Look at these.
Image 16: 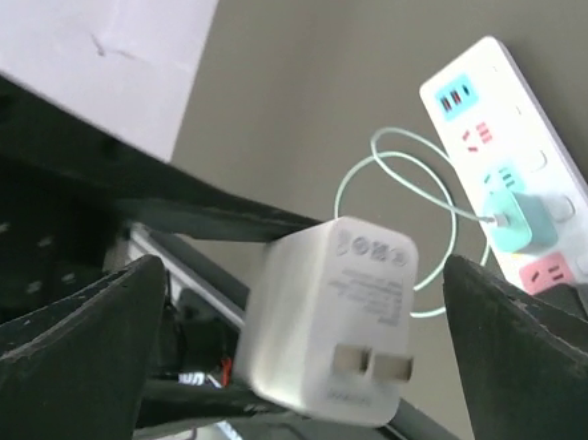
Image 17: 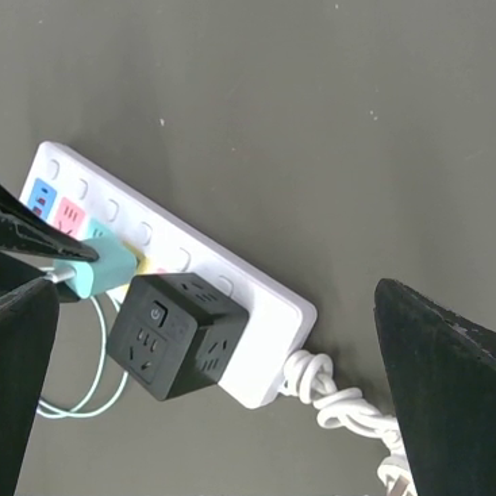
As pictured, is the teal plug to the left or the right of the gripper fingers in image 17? left
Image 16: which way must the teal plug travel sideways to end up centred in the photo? left
